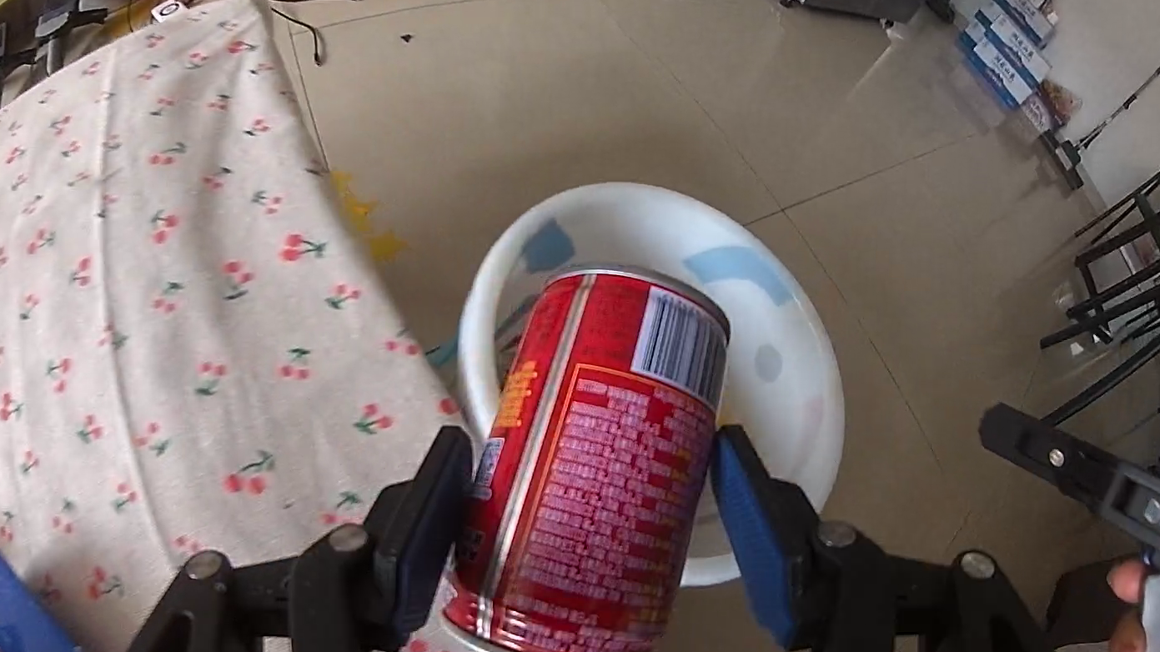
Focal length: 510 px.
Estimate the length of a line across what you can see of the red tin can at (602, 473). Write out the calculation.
True size ~ 4.4 cm
Edge pixels: (486, 443), (697, 499)
Apparent size = sqrt((697 - 486)**2 + (499 - 443)**2) = 218 px
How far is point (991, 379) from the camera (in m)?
0.764
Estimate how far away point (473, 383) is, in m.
0.174
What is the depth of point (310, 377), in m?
0.156
